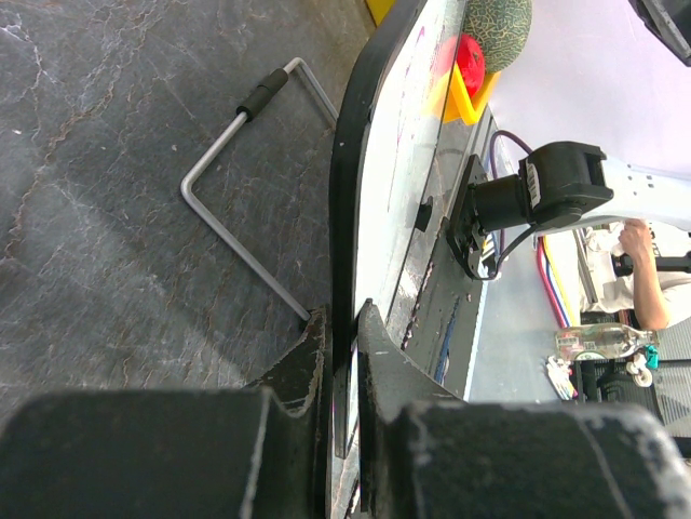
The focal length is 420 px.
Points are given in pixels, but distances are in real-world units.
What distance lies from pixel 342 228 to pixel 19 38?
149mm

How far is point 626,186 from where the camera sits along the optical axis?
464 millimetres

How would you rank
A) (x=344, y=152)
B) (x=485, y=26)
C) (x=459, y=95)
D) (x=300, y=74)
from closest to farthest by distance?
(x=344, y=152), (x=300, y=74), (x=459, y=95), (x=485, y=26)

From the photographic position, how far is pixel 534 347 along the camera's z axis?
70.8 centimetres

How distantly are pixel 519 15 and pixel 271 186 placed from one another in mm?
399

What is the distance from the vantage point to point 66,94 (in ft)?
0.541

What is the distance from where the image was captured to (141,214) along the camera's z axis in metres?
0.182

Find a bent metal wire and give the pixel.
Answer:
(228,236)

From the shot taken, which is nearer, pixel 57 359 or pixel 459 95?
pixel 57 359

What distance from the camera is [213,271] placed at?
0.680 ft

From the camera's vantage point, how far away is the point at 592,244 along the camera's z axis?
1435 mm

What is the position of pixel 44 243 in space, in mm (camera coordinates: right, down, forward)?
(-110, -6, 150)

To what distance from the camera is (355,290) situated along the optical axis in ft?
0.386

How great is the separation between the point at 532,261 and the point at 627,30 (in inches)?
15.63

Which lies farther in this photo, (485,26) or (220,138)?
(485,26)

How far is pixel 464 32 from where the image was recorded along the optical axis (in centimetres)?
47.1

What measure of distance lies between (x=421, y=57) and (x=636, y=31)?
641 mm

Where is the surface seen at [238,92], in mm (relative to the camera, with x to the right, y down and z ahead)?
(-66, -97, 244)
